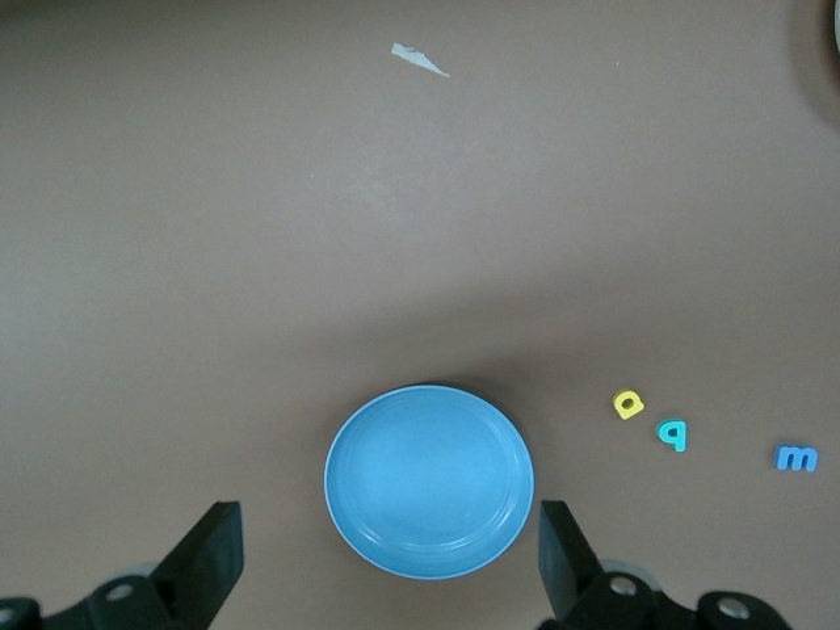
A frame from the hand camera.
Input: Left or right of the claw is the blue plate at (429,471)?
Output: right
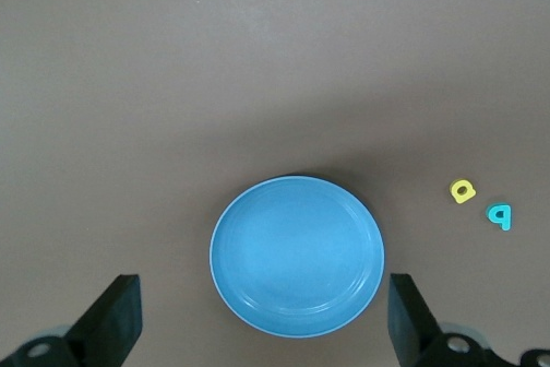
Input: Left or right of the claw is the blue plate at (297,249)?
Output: right
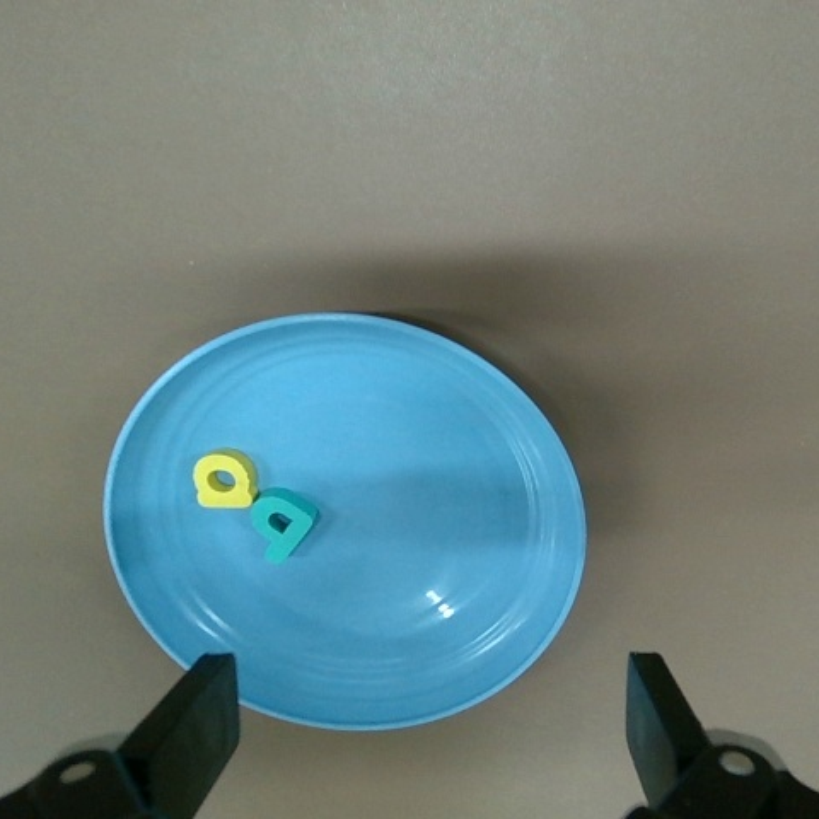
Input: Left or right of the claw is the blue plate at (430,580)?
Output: left
